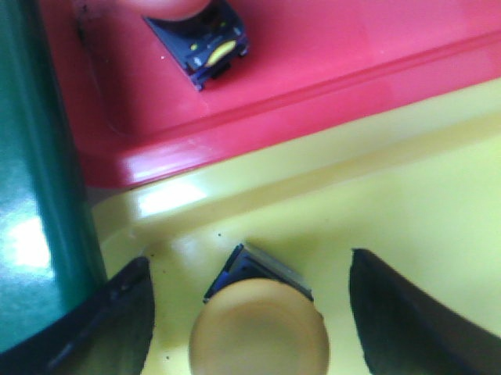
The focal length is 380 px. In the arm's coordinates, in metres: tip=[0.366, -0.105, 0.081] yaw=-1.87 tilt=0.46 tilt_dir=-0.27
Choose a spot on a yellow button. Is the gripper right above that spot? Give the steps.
Yellow button: at (258, 328)
Where the gripper would land: (258, 284)
Offset right in the image ≈ 0.000 m
Offset up in the image ≈ -0.009 m
Image right, in the arm's axes = (cos(yaw), sin(yaw)) = (cos(-1.87), sin(-1.87)) = (-0.295, -0.956)
Image up, in the arm's axes = (-sin(yaw), cos(yaw)) = (0.956, -0.295)
Move = offset right × image right + offset up × image up = 0.000 × (-0.295, -0.956) + (-0.009) × (0.956, -0.295) = (-0.009, 0.003) m
New position = tip + move = (0.366, -0.105) + (-0.009, 0.003) = (0.357, -0.102) m
Length of the move = √((-0.009)² + 0.003²) = 0.009 m
Lined up (within 0.02 m)? 0.009 < 0.02, so yes
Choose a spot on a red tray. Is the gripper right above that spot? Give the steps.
Red tray: at (329, 62)
Where the gripper would land: (258, 284)
Offset right in the image ≈ 0.036 m
Offset up in the image ≈ 0.094 m
Image right, in the arm's axes = (cos(yaw), sin(yaw)) = (cos(-1.87), sin(-1.87)) = (-0.295, -0.956)
Image up, in the arm's axes = (-sin(yaw), cos(yaw)) = (0.956, -0.295)
Move = offset right × image right + offset up × image up = 0.036 × (-0.295, -0.956) + 0.094 × (0.956, -0.295) = (0.079, -0.062) m
New position = tip + move = (0.366, -0.105) + (0.079, -0.062) = (0.445, -0.167) m
Length of the move = √(0.079² + (-0.062)²) = 0.100 m
Lined up (within 0.02 m)? 0.100 ≥ 0.02, so no
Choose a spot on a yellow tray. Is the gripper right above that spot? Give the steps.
Yellow tray: at (401, 183)
Where the gripper would land: (258, 284)
Offset right in the image ≈ 0.068 m
Offset up in the image ≈ 0.035 m
Image right, in the arm's axes = (cos(yaw), sin(yaw)) = (cos(-1.87), sin(-1.87)) = (-0.295, -0.956)
Image up, in the arm's axes = (-sin(yaw), cos(yaw)) = (0.956, -0.295)
Move = offset right × image right + offset up × image up = 0.068 × (-0.295, -0.956) + 0.035 × (0.956, -0.295) = (0.013, -0.075) m
New position = tip + move = (0.366, -0.105) + (0.013, -0.075) = (0.379, -0.180) m
Length of the move = √(0.013² + (-0.075)²) = 0.076 m
Lined up (within 0.02 m)? 0.076 ≥ 0.02, so no
